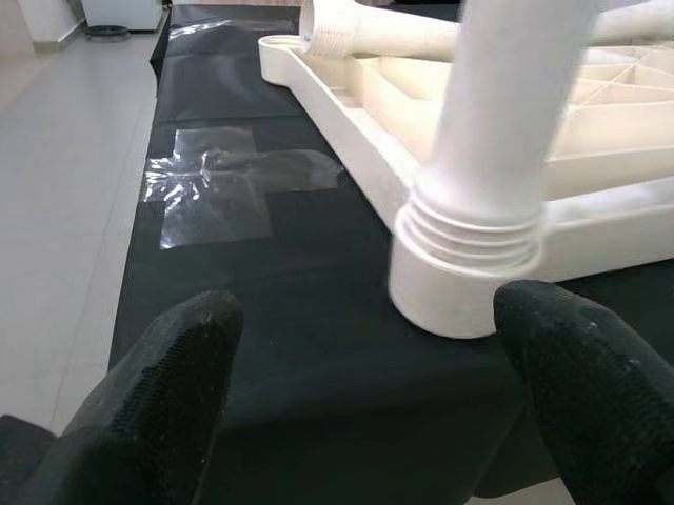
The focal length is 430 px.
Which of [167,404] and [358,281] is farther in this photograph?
[358,281]

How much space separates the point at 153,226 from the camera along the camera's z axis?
0.803 ft

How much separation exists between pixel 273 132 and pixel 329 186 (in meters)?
0.098

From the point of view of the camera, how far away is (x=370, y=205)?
0.278 meters

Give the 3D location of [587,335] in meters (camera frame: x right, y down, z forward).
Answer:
(0.041, 0.013, 0.071)

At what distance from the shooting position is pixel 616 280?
22.1cm

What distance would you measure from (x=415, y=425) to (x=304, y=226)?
126 millimetres

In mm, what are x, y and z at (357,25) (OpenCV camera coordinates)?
(16, -216, 397)

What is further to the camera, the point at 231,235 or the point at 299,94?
the point at 299,94

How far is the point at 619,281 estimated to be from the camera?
0.220 m

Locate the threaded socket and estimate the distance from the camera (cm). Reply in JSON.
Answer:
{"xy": [462, 268], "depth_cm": 17.2}

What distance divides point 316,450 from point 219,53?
19.95 inches

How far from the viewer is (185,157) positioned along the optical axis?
31.4 cm

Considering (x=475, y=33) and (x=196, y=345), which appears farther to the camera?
(x=475, y=33)

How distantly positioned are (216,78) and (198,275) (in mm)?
320

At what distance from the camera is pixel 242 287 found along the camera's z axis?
0.211m

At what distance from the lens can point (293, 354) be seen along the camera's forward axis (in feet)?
0.607

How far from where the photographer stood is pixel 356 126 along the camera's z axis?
11.05 inches
